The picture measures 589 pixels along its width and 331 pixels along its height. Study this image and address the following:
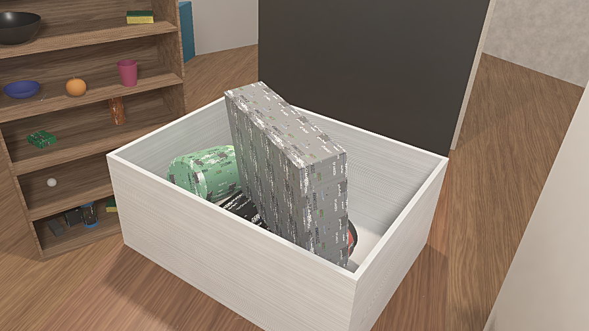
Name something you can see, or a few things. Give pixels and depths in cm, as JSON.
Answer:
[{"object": "box", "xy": [290, 171], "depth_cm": 50.5}, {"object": "jar", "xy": [207, 173], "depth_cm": 69.1}]

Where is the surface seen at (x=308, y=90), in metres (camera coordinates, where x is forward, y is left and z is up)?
(1.251, -0.038, 0.202)

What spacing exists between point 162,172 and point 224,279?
0.752ft

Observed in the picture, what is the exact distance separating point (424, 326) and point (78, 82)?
1.445 metres

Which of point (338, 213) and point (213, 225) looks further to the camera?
point (213, 225)

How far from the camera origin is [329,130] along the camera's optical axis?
78.6 centimetres

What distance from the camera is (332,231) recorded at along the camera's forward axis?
552 millimetres

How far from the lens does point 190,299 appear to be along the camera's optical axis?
0.660 m

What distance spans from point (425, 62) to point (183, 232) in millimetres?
759

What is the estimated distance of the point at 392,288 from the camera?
66.2 centimetres

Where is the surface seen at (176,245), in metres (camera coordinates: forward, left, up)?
(0.657, 0.168, -0.114)

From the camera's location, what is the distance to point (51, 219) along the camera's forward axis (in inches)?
78.78

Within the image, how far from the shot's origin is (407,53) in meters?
1.121

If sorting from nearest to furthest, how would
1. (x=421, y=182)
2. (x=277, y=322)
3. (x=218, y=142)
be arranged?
(x=277, y=322)
(x=421, y=182)
(x=218, y=142)

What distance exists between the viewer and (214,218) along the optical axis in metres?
0.573

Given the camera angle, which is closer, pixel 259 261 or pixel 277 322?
pixel 259 261

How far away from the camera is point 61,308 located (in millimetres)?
637

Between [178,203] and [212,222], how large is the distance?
5.8 centimetres
